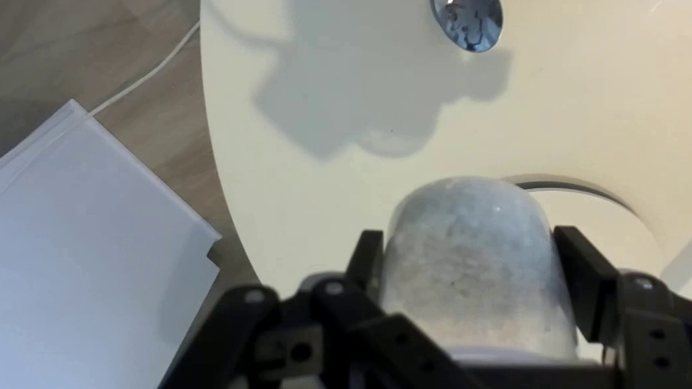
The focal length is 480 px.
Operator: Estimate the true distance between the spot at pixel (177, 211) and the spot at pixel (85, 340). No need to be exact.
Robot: 46cm
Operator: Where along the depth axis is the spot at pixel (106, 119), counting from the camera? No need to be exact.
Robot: 140cm
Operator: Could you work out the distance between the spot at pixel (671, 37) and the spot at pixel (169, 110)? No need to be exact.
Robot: 125cm
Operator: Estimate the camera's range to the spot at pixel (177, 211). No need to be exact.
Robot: 151cm
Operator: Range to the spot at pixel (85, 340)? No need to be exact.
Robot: 118cm
